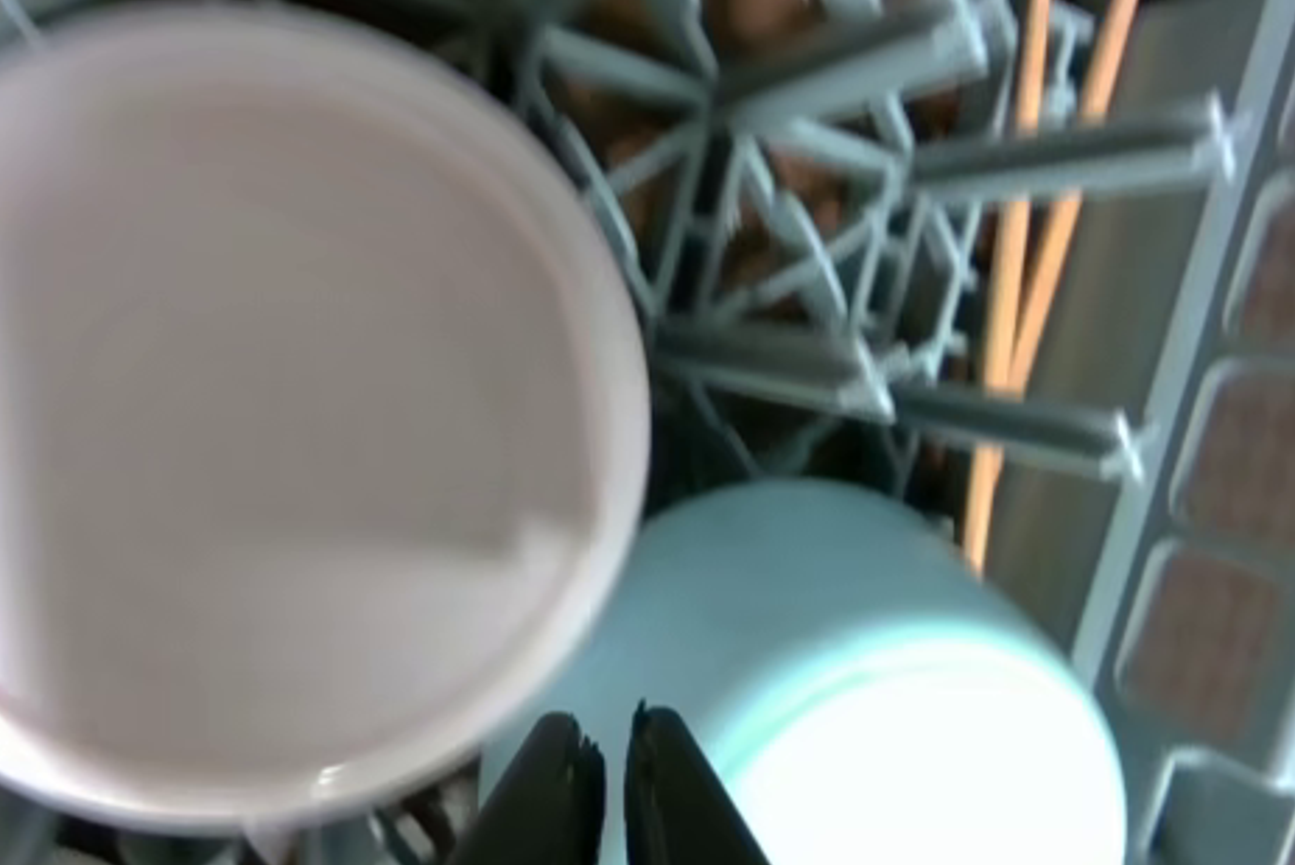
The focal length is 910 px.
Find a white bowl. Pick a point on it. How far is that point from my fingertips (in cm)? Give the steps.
Where the fingertips would meet: pixel (588, 759), depth ≈ 9.5 cm
White bowl: pixel (208, 365), depth ≈ 10.3 cm
Forward = object depth - fingertip depth = 10.3 - 9.5 = 0.8 cm
Right of the fingertips ≈ -4.3 cm
Down from the fingertips ≈ -4.2 cm
Straight-line distance = √(forward² + right² + down²) = √(0.8² + (-4.3)² + (-4.2)²) = 6.1 cm
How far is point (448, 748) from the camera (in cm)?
12.0
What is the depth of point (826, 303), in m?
0.21
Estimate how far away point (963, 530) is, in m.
0.23
